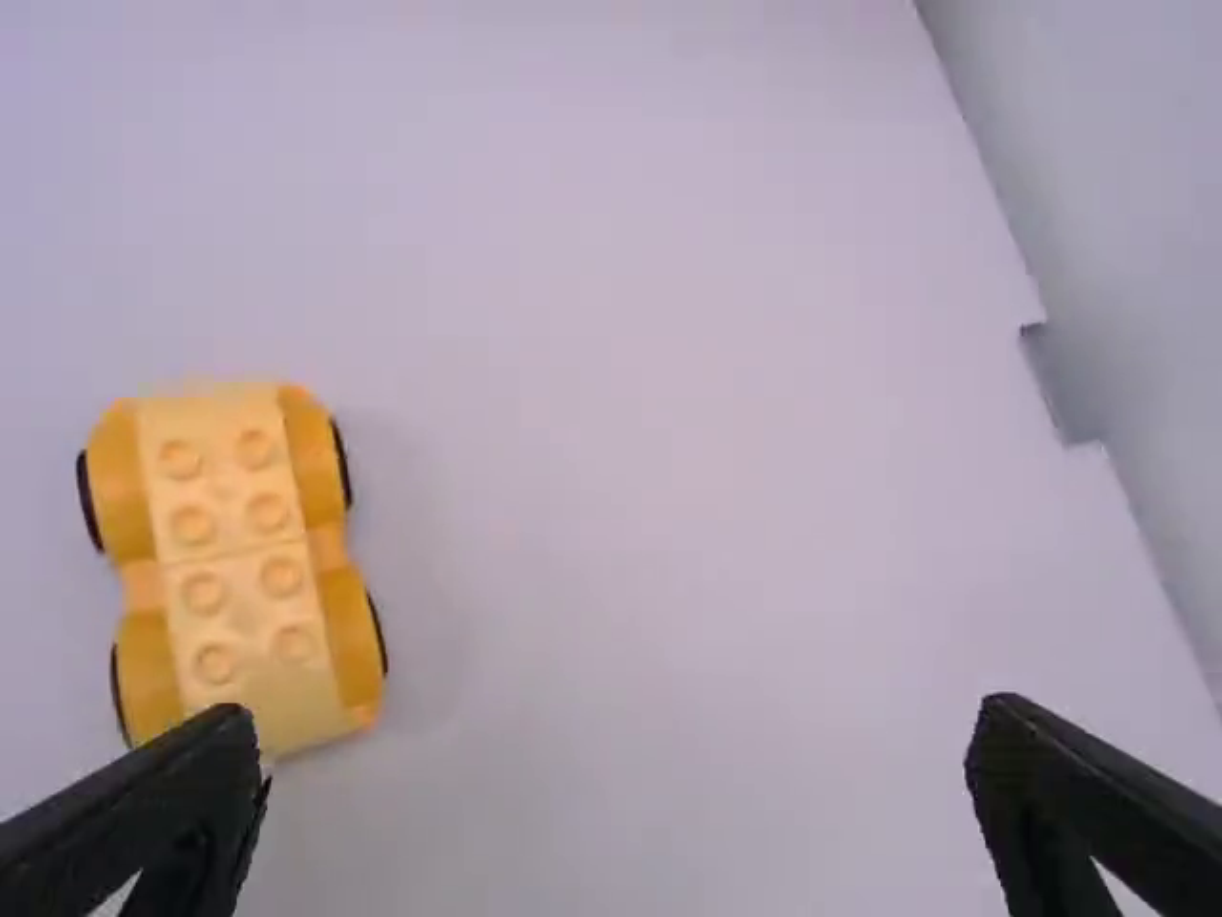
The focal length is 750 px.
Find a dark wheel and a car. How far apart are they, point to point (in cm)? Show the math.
Dark wheel: at (83, 467), depth ≈ 17.6 cm
Car: at (214, 488), depth ≈ 17.3 cm
Offset in the image plane ≈ 3.4 cm
Depth offset = 17.6 − 17.3 = 0.3 cm
Distance = √(offset in the image plane² + depth offset²) = √(3.4² + 0.3²) = 3.4 cm
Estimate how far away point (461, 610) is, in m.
0.227
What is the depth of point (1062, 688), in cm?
31.6
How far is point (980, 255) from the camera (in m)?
0.380
